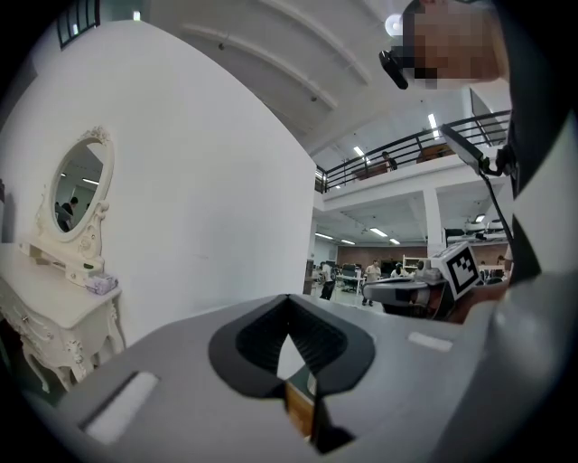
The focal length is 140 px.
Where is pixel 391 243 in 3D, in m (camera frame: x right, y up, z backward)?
(4.562, -0.524, -5.170)

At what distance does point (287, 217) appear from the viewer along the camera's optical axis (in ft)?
3.460

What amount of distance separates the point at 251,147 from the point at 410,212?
4.071 m

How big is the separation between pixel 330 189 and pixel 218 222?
3634 millimetres

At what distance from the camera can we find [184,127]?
632mm

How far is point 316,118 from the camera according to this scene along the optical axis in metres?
4.085

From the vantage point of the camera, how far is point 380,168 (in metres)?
2.552

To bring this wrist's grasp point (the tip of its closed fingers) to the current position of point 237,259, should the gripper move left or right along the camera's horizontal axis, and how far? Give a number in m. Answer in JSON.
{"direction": "left", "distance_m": 0.325}

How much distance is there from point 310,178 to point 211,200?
883 mm

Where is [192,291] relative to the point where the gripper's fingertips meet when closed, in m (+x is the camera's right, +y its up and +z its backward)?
(-0.543, -0.283, -0.532)

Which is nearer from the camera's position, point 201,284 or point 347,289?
point 201,284

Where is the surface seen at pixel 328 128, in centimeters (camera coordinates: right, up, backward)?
(137.4, 351.6, -391.1)

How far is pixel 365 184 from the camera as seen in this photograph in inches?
97.61

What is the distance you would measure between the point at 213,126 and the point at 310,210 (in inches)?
39.78

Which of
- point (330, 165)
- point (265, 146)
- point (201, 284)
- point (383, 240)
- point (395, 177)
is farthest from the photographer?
point (330, 165)

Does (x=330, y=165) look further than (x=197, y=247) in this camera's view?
Yes

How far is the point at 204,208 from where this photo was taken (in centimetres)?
72.1

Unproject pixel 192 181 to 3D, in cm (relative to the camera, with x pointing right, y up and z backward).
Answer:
(-56.0, 29.8, -68.3)

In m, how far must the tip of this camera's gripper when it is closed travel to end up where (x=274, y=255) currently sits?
0.867

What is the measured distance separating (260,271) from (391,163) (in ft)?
11.535

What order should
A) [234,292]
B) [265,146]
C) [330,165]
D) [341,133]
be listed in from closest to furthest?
[234,292] → [265,146] → [341,133] → [330,165]

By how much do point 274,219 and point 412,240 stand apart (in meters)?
6.560

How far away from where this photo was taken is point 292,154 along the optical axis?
3.684 feet

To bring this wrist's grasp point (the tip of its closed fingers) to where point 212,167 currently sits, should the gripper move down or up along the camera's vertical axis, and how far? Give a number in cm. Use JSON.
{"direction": "up", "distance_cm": 45.7}

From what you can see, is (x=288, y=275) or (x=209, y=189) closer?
(x=209, y=189)

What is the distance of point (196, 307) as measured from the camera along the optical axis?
638 millimetres

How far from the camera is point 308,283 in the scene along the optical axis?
422.6cm
